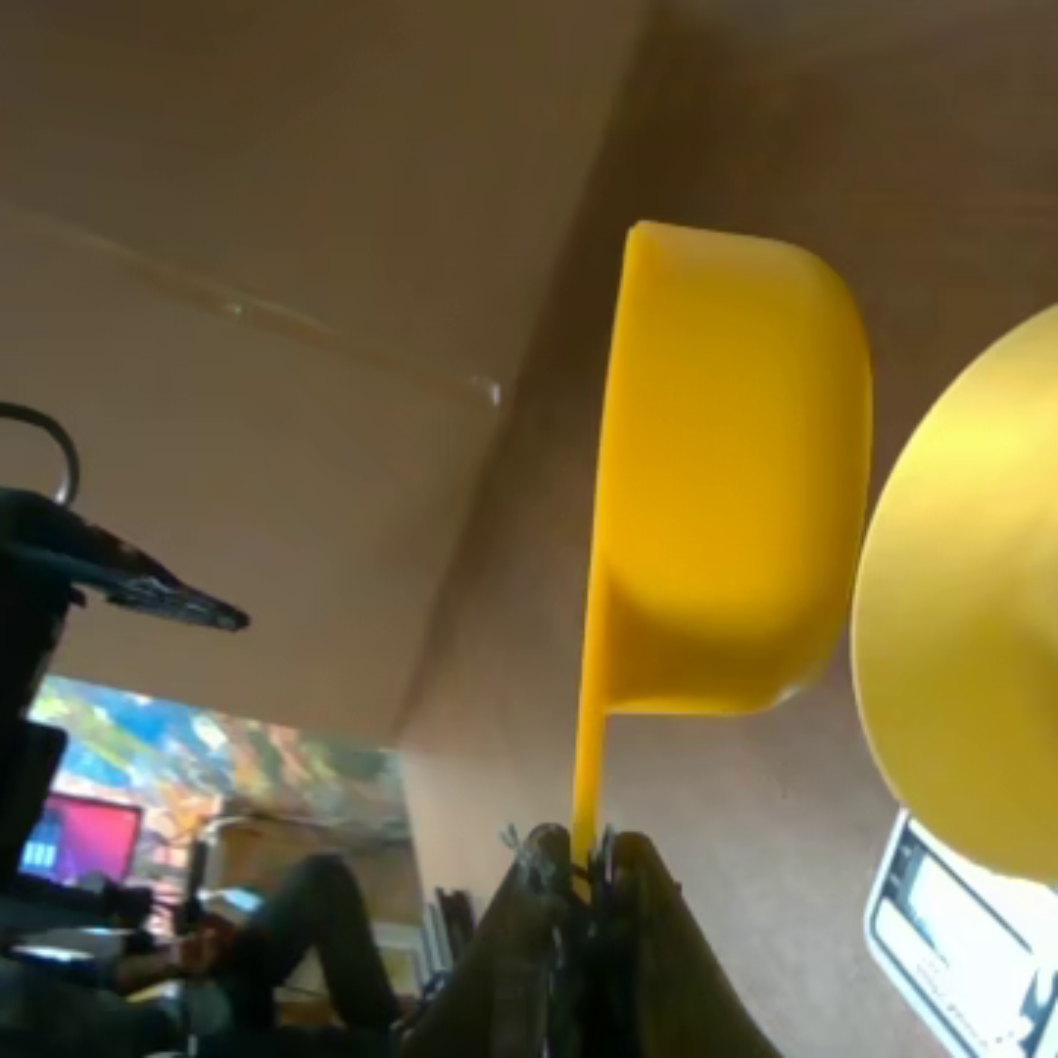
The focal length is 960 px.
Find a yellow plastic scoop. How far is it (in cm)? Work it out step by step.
Location: (739, 386)
Endpoints: (595, 539), (852, 563)
Span in pixels = sqrt((852 - 595)**2 + (563 - 539)**2) = 258 px
Actual span ~ 3.0 cm
Depth = focal length * actual span / span in pixels = 960 * 3.0 / 258 = 11.2 cm
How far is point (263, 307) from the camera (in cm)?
89.9
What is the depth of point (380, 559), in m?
0.991
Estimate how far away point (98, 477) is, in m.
0.898
